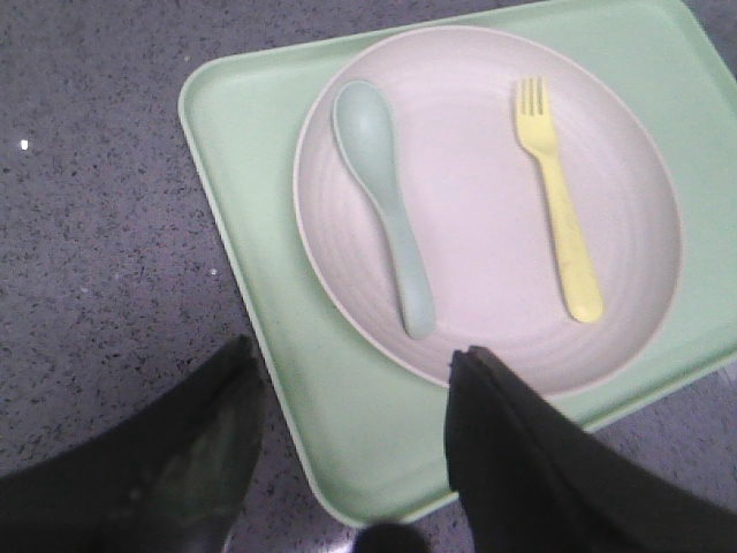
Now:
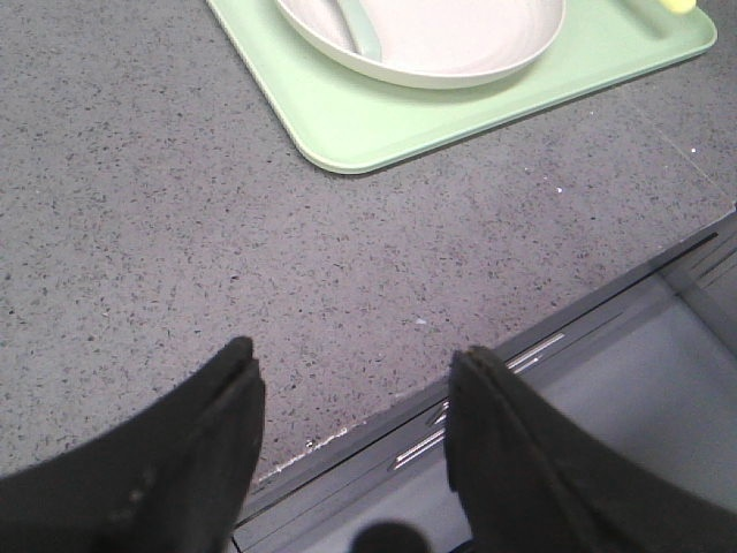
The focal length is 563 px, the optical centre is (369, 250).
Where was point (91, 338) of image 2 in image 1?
out of view
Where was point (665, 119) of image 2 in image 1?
out of view
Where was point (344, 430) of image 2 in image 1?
out of view
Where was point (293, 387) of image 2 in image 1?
out of view
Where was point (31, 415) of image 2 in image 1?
out of view
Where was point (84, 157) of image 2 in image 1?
hidden
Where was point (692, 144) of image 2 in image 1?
out of view
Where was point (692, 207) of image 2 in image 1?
out of view
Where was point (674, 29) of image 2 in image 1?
out of view
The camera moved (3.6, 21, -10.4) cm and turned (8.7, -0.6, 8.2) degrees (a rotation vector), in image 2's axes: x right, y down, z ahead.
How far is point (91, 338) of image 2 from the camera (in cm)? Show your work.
Same point in image 1: out of view, so can't triangulate
Depth ≈ 27.3 cm
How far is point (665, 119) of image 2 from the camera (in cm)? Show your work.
Same point in image 1: out of view, so can't triangulate
Depth ≈ 41.7 cm
